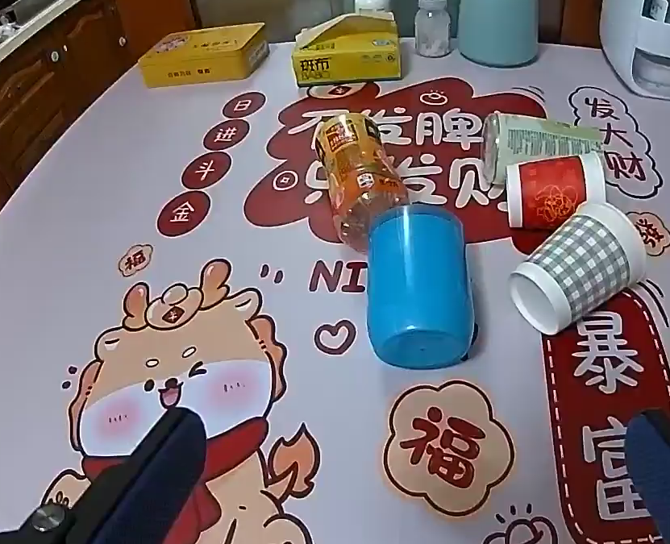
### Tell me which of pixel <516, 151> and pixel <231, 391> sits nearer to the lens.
pixel <231, 391>

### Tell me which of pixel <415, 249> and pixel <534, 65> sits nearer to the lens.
pixel <415, 249>

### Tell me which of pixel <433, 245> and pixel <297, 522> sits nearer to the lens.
pixel <297, 522>

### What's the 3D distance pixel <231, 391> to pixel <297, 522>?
10.5 cm

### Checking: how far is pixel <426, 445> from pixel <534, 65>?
53.6 cm

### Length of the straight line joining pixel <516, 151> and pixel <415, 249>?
14.9 cm

